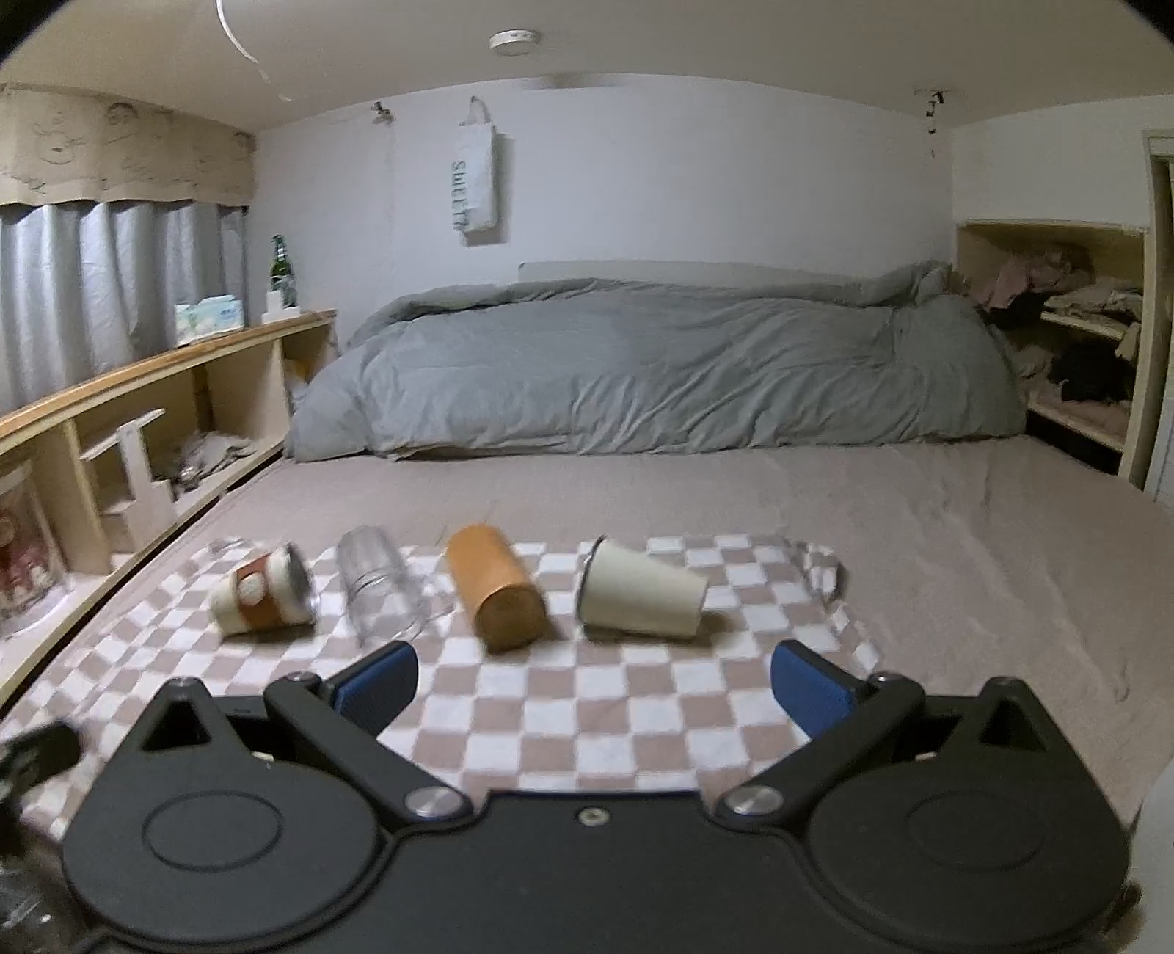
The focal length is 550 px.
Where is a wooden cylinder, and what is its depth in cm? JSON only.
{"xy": [499, 594], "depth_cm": 44.2}
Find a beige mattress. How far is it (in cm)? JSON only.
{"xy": [988, 558], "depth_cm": 68.5}
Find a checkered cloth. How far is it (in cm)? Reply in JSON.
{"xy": [569, 713], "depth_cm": 39.3}
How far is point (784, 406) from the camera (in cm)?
118.0
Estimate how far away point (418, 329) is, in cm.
123.7
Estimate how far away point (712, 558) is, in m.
0.60
